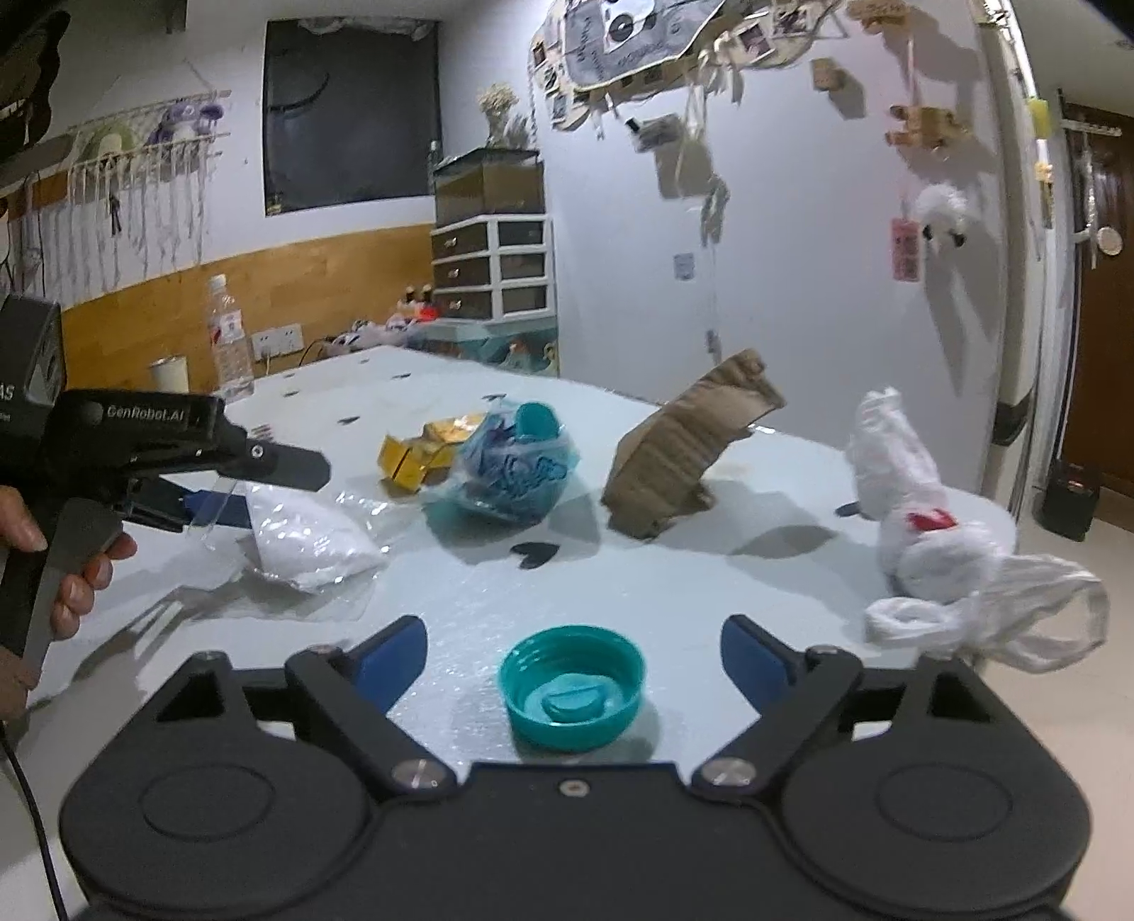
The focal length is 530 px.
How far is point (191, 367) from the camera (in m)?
1.295
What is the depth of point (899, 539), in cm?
20.8
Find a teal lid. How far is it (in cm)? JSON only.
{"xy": [568, 682], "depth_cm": 17.9}
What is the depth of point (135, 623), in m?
0.223
